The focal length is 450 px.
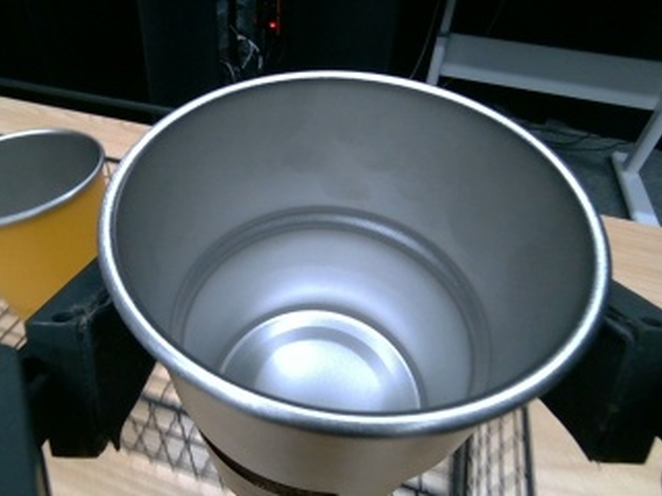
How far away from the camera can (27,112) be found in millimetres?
474

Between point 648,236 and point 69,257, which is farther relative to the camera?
point 648,236

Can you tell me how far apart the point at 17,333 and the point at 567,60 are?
1687mm

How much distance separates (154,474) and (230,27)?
69.38 inches

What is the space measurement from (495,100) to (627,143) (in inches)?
20.70

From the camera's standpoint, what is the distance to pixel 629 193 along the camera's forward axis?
5.083 feet

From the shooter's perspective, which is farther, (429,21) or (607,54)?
(429,21)

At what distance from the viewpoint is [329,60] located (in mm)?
1709

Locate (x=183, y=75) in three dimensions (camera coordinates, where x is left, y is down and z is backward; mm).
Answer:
(408, -476, -1202)

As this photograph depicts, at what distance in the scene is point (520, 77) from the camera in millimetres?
1574

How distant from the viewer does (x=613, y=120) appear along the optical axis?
185.4 cm

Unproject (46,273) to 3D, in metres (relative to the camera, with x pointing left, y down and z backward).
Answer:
(0.137, 0.013, -0.204)

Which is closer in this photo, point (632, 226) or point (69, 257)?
point (69, 257)

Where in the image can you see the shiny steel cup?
(348,280)

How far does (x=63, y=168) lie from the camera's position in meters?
0.246

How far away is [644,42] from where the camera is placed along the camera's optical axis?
161.1 cm

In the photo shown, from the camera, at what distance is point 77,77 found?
1.154 metres

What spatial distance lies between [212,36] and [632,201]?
1.397 m
